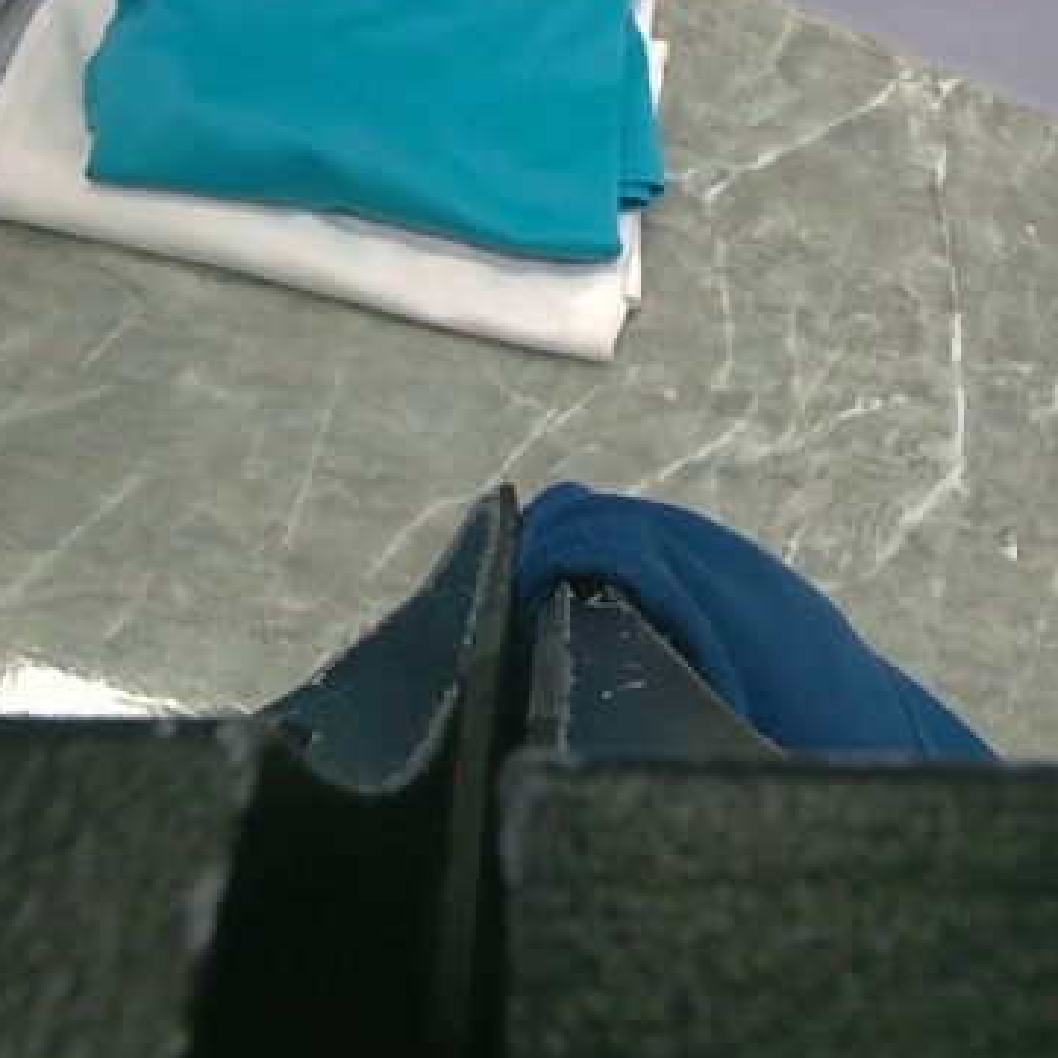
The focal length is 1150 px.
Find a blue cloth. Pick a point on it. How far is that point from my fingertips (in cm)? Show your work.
Where the fingertips would meet: pixel (543, 529), depth ~ 14.9 cm
Blue cloth: pixel (412, 60), depth ~ 50.1 cm
Ahead = object depth - fingertip depth = 50.1 - 14.9 = 35.2 cm
Right of the fingertips ~ -7.1 cm
Down from the fingertips ~ -16.2 cm
Distance = sqrt(ahead**2 + right**2 + down**2) = sqrt(35.2**2 + (-7.1)**2 + (-16.2)**2) = 39.4 cm
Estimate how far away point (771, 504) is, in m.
0.51
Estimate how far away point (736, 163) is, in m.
0.59
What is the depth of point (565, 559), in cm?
12.0
